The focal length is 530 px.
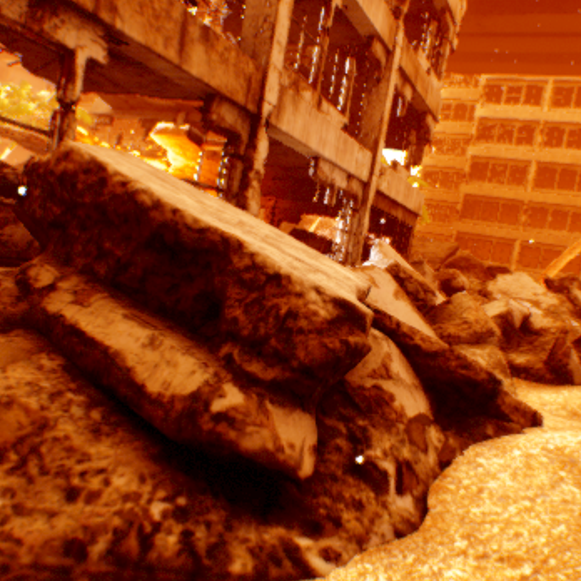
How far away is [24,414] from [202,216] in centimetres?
170

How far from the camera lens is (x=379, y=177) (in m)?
13.1

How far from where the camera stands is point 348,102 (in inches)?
432

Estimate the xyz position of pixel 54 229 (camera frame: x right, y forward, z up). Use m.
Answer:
(-1.80, 4.29, 0.46)

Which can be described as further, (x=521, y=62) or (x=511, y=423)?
(x=521, y=62)

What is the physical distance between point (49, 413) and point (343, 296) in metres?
1.89

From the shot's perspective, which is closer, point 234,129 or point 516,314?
point 234,129

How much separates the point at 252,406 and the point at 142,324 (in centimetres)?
101

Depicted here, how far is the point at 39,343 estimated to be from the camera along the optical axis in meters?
3.68

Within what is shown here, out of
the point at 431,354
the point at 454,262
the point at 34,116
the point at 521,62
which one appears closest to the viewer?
the point at 431,354

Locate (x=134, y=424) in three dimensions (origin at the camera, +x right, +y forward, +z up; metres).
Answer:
(-0.94, 3.33, -0.83)

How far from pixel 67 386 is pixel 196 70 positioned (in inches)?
185

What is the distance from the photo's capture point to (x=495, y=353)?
7730mm

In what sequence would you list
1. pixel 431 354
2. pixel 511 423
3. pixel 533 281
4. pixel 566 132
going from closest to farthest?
pixel 431 354
pixel 511 423
pixel 533 281
pixel 566 132

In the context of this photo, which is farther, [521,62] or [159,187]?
[521,62]

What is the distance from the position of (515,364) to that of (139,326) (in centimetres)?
804

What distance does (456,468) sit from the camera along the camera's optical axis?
4.17m

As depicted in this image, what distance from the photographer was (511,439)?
15.5ft

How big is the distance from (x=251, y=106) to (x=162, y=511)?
20.7 ft

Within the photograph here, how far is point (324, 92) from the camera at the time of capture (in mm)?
17005

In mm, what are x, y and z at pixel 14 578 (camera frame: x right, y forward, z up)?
(-1326, 2670, -1398)

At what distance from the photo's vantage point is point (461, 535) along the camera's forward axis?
10.7ft

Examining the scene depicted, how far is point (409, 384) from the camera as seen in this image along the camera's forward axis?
4.39m
